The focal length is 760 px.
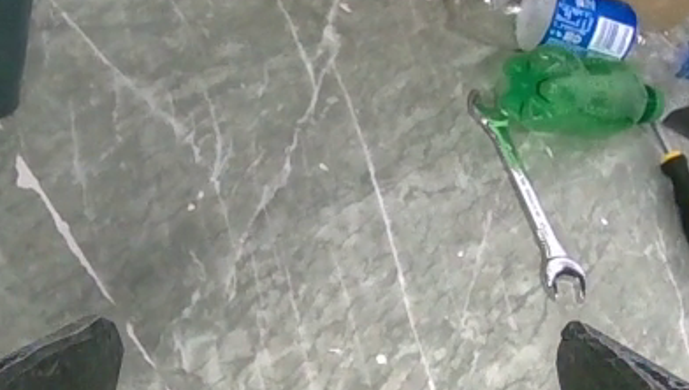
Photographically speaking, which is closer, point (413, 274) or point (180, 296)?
point (180, 296)

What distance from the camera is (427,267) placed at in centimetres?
49.3

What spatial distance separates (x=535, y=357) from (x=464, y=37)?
10.16 inches

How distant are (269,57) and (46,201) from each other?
0.591 ft

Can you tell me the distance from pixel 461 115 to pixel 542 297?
0.482 ft

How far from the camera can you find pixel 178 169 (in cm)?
46.3

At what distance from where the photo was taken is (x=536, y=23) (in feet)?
1.906

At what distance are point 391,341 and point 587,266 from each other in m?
0.174

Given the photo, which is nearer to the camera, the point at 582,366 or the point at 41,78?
the point at 582,366

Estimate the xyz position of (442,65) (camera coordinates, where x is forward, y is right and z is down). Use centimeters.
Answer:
(57.9, 7.4, -9.7)

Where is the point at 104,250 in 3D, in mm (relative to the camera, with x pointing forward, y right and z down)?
(423, -133, 31)

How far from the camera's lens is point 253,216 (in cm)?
46.6

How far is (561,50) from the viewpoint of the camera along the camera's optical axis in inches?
21.25

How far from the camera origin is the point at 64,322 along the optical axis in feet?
1.305

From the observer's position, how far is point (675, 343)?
539 millimetres

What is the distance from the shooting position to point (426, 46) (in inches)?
22.92

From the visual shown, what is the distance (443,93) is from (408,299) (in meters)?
0.171

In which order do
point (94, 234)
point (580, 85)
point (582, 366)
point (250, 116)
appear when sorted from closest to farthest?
1. point (582, 366)
2. point (94, 234)
3. point (250, 116)
4. point (580, 85)

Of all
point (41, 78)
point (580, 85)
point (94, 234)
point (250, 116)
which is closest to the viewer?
point (94, 234)

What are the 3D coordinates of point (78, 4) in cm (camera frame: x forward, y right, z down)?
(49.1, -16.7, -11.9)

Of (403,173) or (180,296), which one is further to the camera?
(403,173)

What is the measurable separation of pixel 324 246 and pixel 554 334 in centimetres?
16.9

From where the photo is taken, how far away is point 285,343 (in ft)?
1.427
